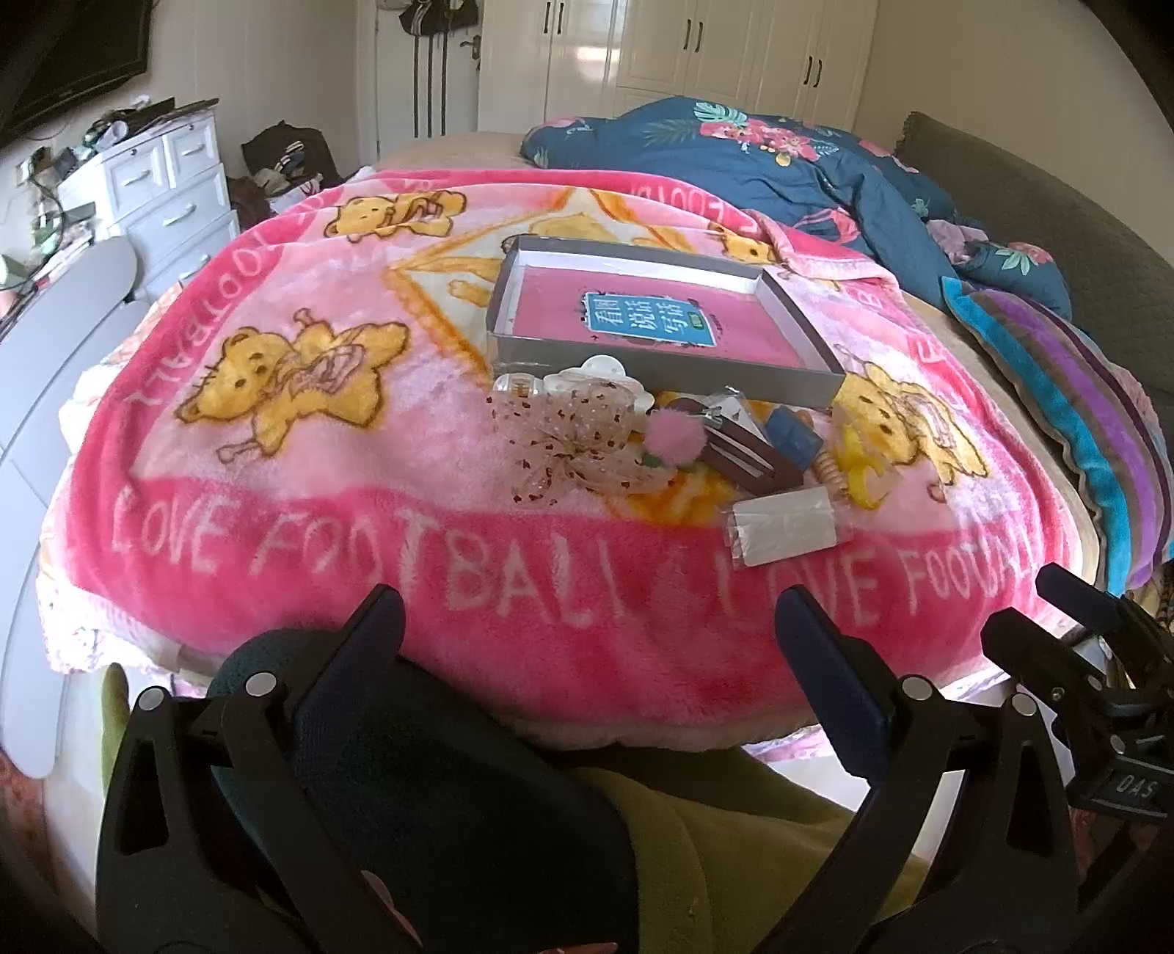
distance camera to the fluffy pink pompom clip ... 0.275 m
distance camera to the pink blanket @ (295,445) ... 0.265 m
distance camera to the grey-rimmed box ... 0.337 m
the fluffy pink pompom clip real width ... 0.040 m
